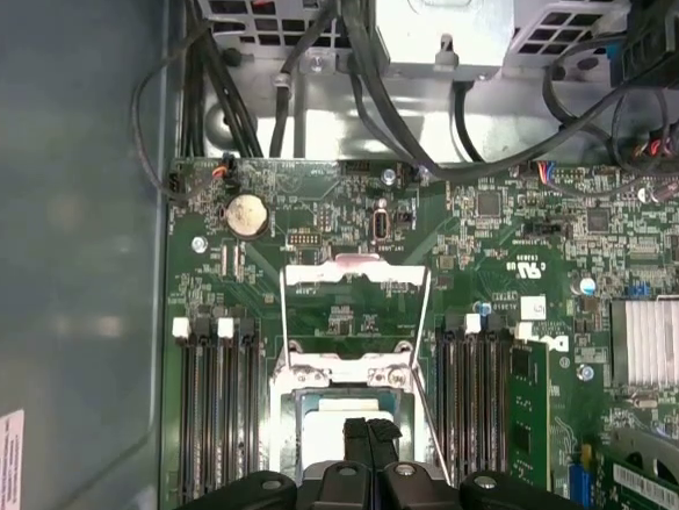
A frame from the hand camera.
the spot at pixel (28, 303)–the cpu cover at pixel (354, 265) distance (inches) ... 5.4
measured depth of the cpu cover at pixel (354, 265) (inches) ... 8.9
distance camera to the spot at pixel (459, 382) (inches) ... 8.9
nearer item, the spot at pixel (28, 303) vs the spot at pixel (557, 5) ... spot at pixel (28, 303)
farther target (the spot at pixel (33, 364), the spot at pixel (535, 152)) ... spot at pixel (535, 152)
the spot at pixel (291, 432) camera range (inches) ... 8.7
